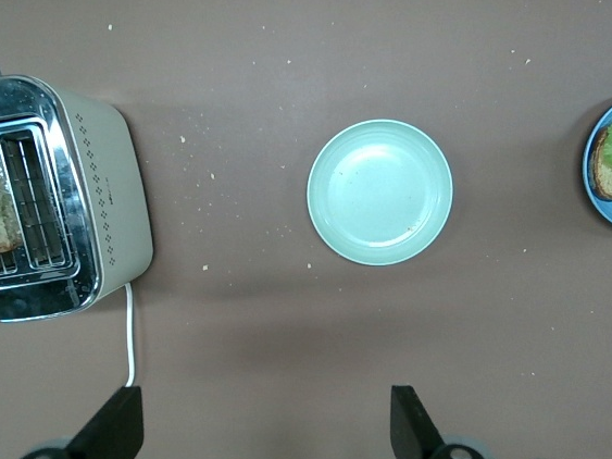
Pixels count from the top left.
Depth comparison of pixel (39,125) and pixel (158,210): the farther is pixel (158,210).
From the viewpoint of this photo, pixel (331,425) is 65 cm away.
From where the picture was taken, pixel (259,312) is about 62 cm away.
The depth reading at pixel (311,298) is 62 cm.
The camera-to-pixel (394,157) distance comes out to 59 cm.
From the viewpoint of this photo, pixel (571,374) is 64 cm away.
